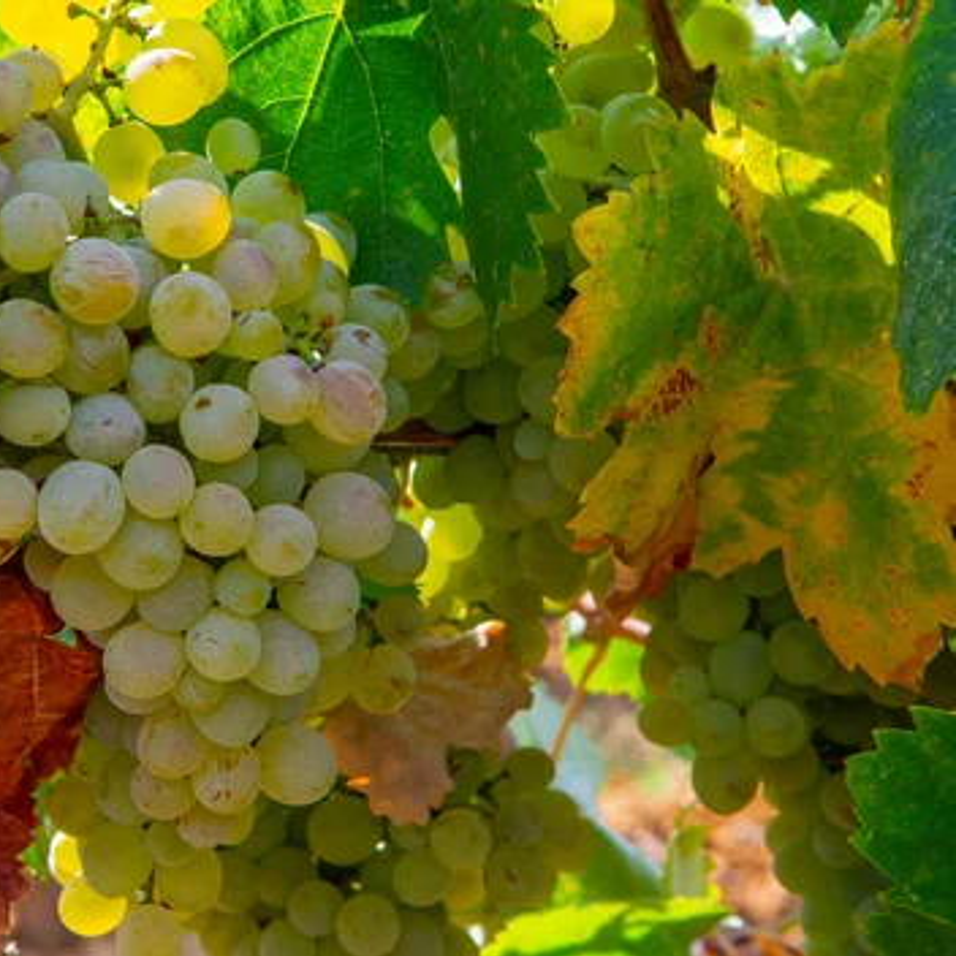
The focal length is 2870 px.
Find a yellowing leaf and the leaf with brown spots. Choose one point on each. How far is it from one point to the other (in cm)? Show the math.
Yellowing leaf: pixel (767, 362), depth ≈ 73.9 cm
Leaf with brown spots: pixel (430, 723), depth ≈ 80.1 cm
Difference across the image ≈ 12.6 cm
Depth difference = 80.1 − 73.9 = 6.2 cm
Total distance = √(difference across the image² + depth difference²) = √(12.6² + 6.2²) = 14.0 cm
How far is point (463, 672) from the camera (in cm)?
81.4
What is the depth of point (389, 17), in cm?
74.8
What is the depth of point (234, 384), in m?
0.66
